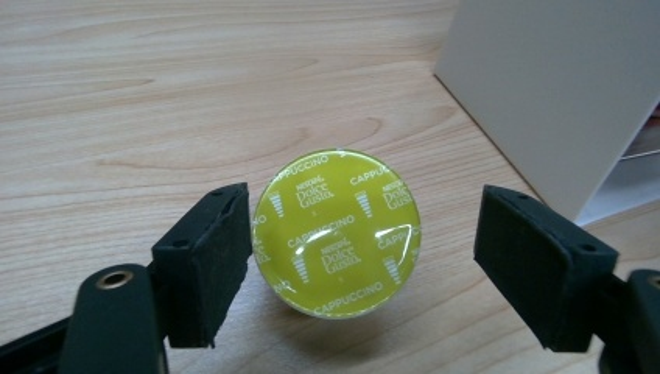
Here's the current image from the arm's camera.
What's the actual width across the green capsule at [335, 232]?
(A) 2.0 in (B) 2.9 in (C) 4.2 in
(A) 2.0 in
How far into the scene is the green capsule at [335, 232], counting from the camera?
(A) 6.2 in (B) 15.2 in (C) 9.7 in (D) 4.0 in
(D) 4.0 in
